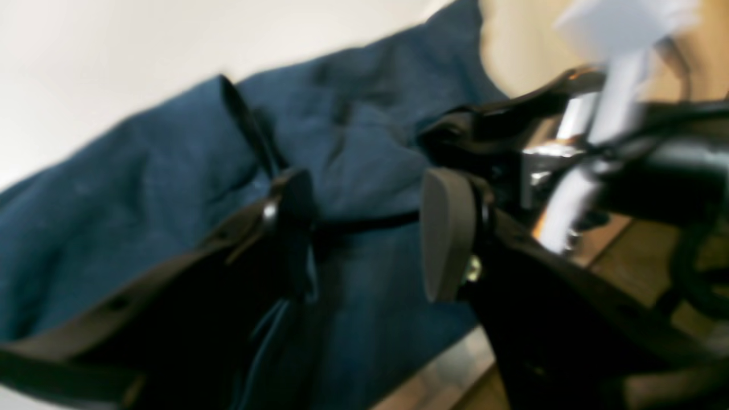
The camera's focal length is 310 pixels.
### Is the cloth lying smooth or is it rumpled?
Rumpled, with folds

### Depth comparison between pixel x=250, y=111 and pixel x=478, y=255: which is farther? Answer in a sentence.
Pixel x=250, y=111 is further.

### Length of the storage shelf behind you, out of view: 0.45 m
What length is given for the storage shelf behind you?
The storage shelf is given as 0.45 m long.

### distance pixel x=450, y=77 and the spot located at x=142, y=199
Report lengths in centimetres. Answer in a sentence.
It comes to 19.8cm.

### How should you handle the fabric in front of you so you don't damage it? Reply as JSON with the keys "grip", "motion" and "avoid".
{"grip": "pinch a small fold of cloth gently between the fingertips", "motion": "lift slowly and smooth it out", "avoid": "yanking or snagging the cloth"}

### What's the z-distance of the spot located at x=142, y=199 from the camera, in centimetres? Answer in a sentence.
I'd say 15.3cm.

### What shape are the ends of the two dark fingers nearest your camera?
Blunt, with rounded corners

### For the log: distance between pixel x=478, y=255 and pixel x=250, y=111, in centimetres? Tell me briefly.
~14.7cm

